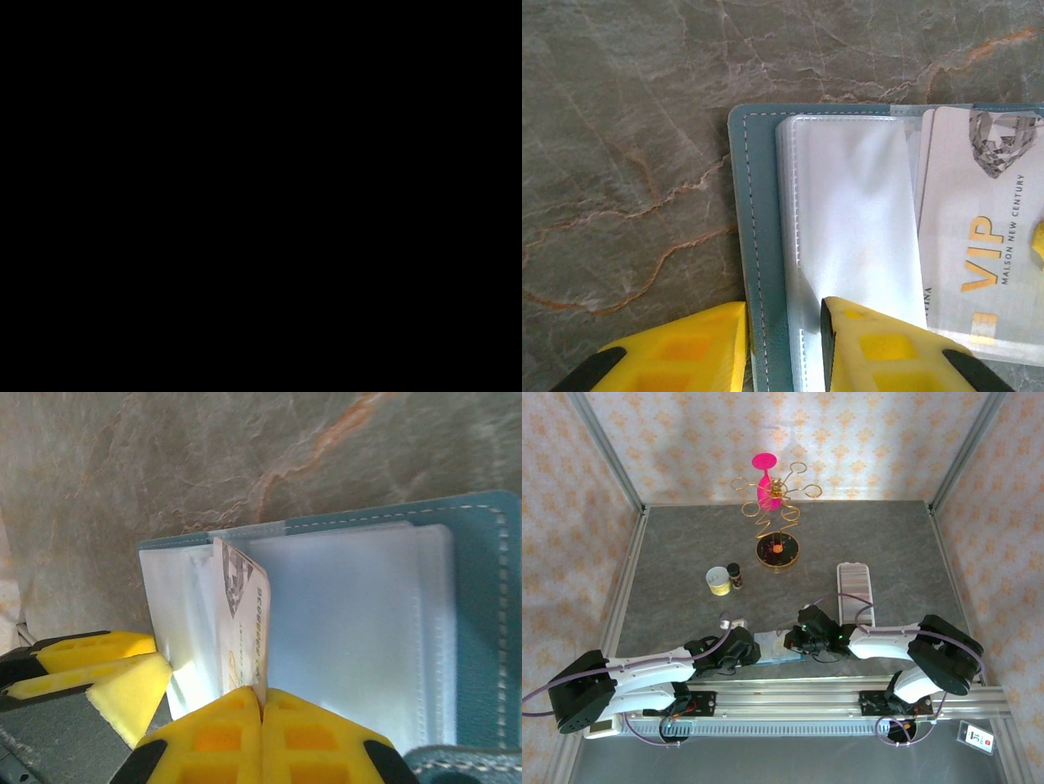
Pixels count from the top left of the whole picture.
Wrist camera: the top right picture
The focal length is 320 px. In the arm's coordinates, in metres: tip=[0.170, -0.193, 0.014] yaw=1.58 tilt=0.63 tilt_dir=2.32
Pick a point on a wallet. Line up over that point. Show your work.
Wallet: at (758, 244)
Going straight down, the gripper lands at: (783, 315)
Offset right in the image: about -0.007 m
Offset up in the image: about 0.021 m
Image right, in the arm's axes = (cos(yaw), sin(yaw)) = (cos(1.58), sin(1.58)) = (-0.009, 1.000)
Image up, in the arm's axes = (-sin(yaw), cos(yaw)) = (-1.000, -0.009)
Move = offset right * image right + offset up * image up = -0.007 * (-0.009, 1.000) + 0.021 * (-1.000, -0.009) = (-0.021, -0.007) m
Target = tip + move = (0.170, -0.193) + (-0.021, -0.007) = (0.149, -0.200) m
Distance to move = sqrt((-0.021)^2 + (-0.007)^2) = 0.022 m
Lined up before the move (within 0.02 m)? 0.022 >= 0.02, so no
